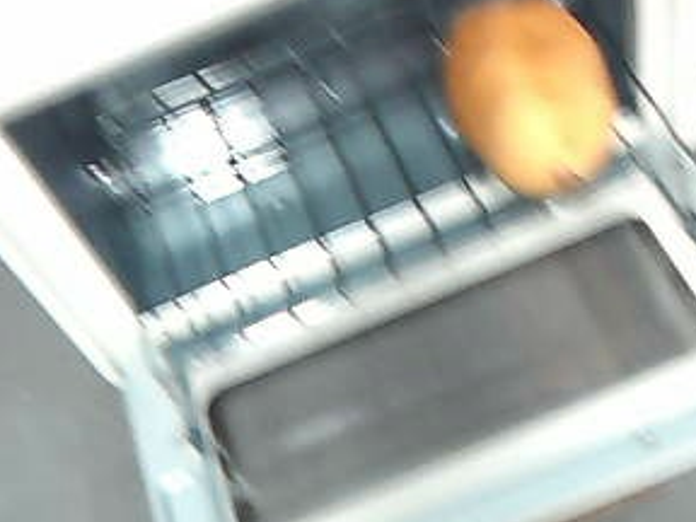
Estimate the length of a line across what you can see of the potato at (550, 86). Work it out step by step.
Physical size ≈ 6.7 cm
Opposite edges: (453, 119), (606, 68)
Size in pixels = √((606 - 453)² + (119 - 68)²) = 161 px
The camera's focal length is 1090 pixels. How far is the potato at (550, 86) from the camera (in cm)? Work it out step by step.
Distance from the camera = focal length · physical size / size in pixels = 1090 · 6.7 / 161 = 45.4 cm
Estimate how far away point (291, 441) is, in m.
0.54
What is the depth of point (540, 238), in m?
0.52
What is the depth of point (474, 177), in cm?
52.4
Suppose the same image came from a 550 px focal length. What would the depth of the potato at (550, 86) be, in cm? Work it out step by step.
Distance from the camera = focal length · physical size / size in pixels = 550 · 6.7 / 161 = 22.9 cm
